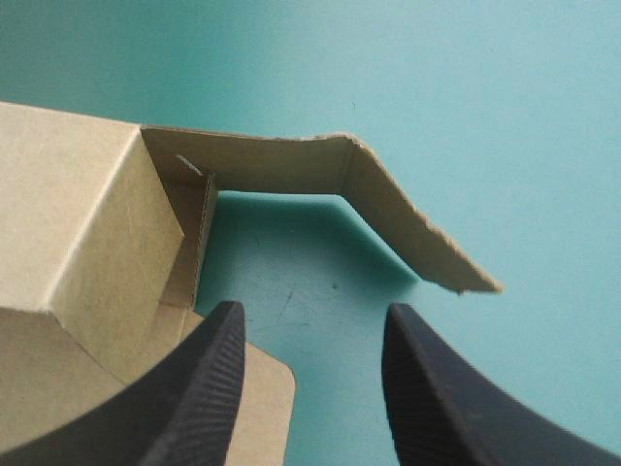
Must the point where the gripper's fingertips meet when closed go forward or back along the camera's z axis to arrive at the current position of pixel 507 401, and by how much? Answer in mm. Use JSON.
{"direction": "back", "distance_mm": 44}

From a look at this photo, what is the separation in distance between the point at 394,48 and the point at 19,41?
354mm

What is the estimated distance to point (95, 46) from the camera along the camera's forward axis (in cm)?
45.5

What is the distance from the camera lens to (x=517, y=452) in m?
0.063

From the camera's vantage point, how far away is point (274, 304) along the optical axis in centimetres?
39.7

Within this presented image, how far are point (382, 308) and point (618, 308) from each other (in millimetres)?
201

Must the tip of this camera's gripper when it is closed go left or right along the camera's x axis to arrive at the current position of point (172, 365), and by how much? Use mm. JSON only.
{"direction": "left", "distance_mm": 27}

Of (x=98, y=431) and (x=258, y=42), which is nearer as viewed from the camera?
(x=98, y=431)

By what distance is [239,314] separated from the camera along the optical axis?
0.111m

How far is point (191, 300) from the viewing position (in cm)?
38.7

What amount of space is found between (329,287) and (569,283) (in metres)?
0.206

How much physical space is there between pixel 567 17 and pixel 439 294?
0.316 meters

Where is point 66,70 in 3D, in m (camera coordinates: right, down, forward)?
(-0.224, -0.129, 0.447)

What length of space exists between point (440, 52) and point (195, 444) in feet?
1.513

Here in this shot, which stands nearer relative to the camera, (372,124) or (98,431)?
(98,431)

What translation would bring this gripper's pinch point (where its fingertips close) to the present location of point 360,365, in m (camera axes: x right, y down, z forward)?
(0.040, 0.093, 0.264)

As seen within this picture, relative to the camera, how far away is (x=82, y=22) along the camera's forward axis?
1.511 ft

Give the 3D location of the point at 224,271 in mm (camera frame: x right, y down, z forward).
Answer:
(-71, 51, 403)

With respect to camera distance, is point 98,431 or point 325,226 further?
point 325,226

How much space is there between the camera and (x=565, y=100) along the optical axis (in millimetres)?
462

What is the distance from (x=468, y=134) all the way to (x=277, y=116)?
0.583 ft

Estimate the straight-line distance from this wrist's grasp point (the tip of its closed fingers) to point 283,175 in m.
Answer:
0.251

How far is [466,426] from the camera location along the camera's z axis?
70mm

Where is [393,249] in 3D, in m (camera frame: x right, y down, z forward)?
(0.072, 0.033, 0.410)

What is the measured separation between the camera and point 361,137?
1.453 ft
